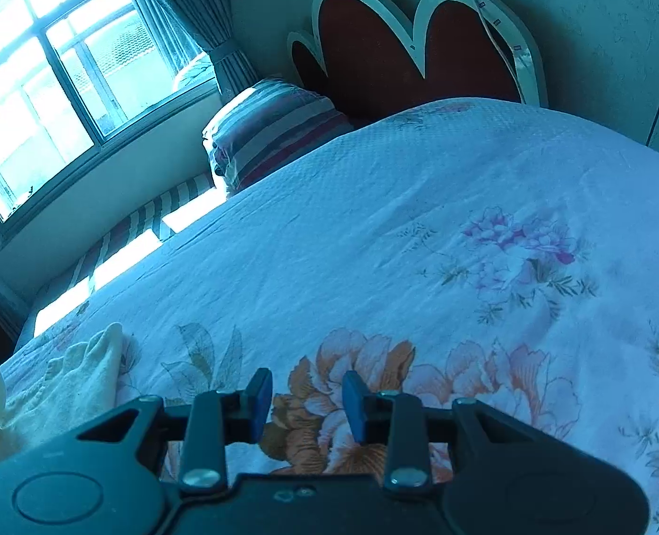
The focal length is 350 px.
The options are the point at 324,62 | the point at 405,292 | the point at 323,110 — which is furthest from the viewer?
the point at 324,62

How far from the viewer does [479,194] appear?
0.294 meters

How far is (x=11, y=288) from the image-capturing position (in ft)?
5.033

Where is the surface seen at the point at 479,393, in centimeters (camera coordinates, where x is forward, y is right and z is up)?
(16.7, 8.0, -6.5)

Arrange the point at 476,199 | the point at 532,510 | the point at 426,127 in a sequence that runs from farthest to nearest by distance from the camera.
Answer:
the point at 426,127
the point at 476,199
the point at 532,510

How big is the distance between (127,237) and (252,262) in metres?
1.496

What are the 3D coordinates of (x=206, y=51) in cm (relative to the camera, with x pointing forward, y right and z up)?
(149.5, -60.5, 113.1)

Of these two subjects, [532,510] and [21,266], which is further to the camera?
[21,266]

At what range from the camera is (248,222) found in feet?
1.309

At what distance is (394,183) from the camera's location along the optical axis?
0.350 m

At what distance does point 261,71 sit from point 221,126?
24.96 inches

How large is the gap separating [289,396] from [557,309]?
0.579 ft

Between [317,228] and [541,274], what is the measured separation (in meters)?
0.205

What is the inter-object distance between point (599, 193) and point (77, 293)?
1.713m

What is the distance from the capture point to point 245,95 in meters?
1.387

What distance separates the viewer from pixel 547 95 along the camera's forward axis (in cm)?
61.2

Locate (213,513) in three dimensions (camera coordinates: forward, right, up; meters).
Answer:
(0.046, -0.019, -0.041)

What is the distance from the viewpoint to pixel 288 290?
28.3 centimetres

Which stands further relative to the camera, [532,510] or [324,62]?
[324,62]

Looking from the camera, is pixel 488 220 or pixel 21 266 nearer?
pixel 488 220

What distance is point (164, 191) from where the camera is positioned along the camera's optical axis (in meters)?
1.798

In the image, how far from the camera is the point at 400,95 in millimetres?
1099

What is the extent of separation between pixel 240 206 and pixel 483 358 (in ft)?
1.165
